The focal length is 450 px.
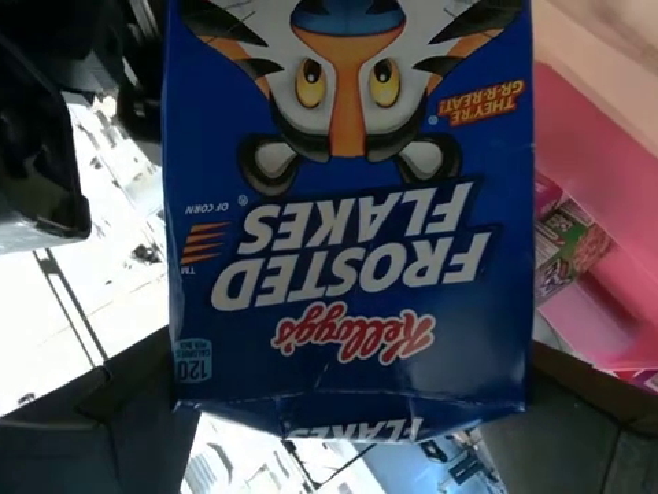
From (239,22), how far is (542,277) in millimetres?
383

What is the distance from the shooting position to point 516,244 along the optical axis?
8.3cm

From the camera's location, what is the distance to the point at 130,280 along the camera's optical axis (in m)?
3.161

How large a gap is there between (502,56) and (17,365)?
318.4 cm

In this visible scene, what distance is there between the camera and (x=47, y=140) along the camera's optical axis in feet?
0.364

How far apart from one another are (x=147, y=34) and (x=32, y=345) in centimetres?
311.6

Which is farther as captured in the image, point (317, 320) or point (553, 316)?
point (553, 316)

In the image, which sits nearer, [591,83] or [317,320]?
[317,320]

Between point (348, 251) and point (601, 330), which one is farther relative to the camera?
point (601, 330)

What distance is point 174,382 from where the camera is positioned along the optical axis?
7.6 cm

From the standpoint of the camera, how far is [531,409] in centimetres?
7.9

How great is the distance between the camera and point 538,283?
40.4cm

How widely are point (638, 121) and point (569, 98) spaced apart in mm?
48

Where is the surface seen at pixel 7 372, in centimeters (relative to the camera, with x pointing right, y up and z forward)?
(-191.0, -74.6, 246.3)

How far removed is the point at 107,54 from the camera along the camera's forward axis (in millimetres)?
122

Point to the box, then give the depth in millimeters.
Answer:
[351, 206], 81 millimeters

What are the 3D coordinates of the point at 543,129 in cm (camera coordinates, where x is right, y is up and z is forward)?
(15.6, 8.6, 33.7)

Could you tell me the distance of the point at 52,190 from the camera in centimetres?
11.0
